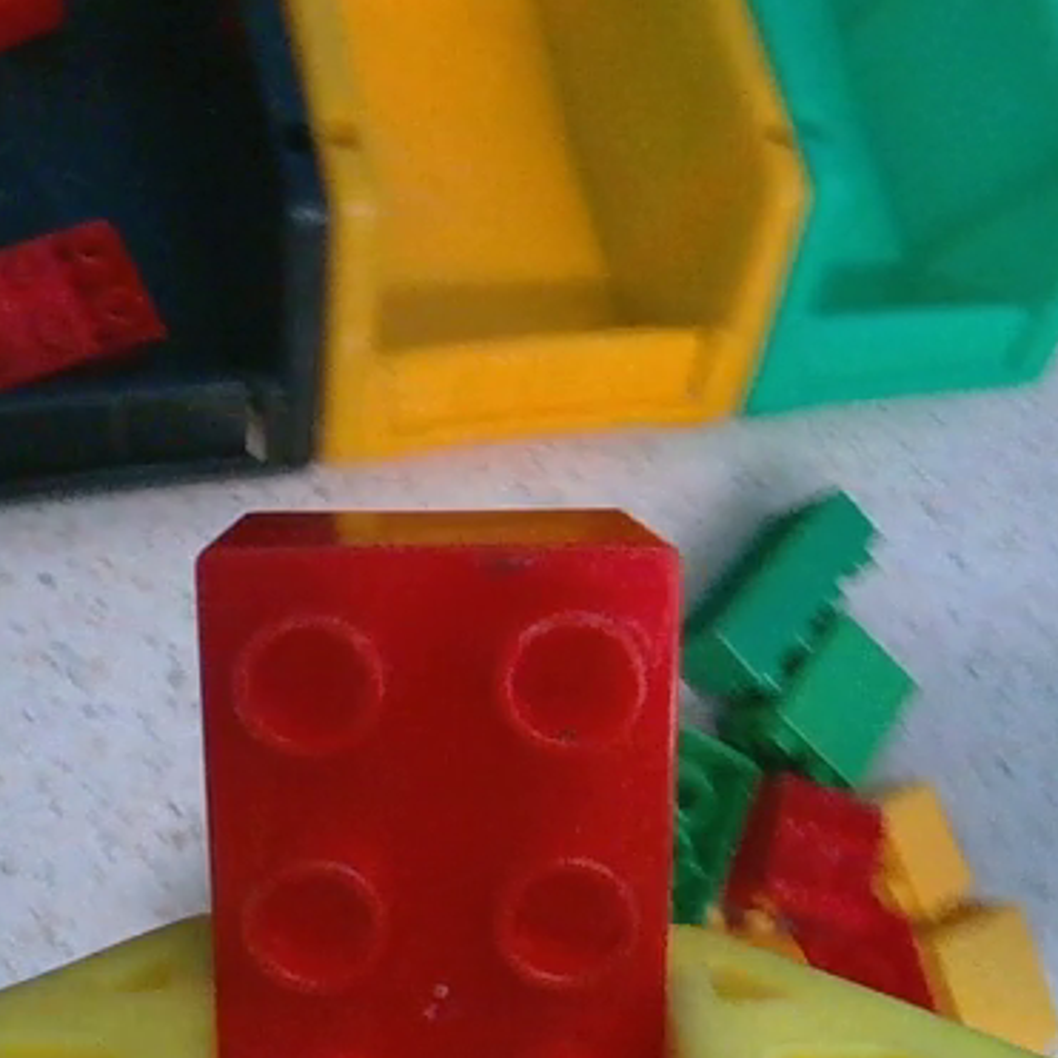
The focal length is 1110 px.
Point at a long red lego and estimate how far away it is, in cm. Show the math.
Location: (443, 688)
Edges: (215, 888), (665, 888)
Size in the image = 665 - 215 = 450 px
True size: about 3.0 cm
Distance = focal length * true size / size in the image = 1110 * 3.0 / 450 = 7.4 cm
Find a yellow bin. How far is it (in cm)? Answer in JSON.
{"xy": [571, 183], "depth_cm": 34.2}
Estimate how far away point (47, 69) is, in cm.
29.4
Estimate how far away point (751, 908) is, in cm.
28.4
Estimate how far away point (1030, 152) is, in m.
0.34
